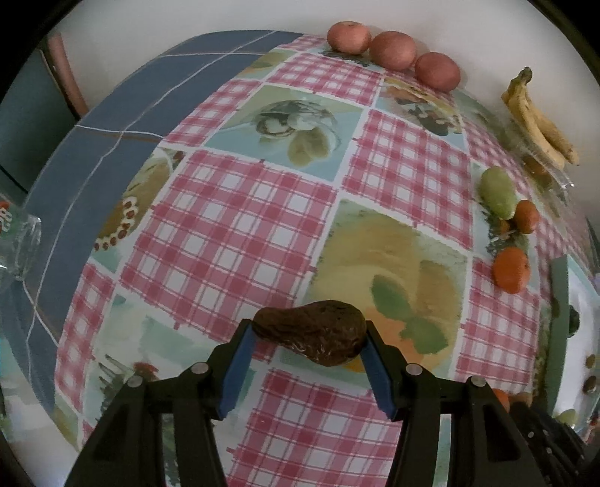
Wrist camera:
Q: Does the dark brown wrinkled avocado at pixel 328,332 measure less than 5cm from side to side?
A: Yes
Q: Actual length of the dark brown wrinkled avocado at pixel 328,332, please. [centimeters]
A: 4.6
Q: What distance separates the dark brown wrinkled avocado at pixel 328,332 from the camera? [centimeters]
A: 10.1
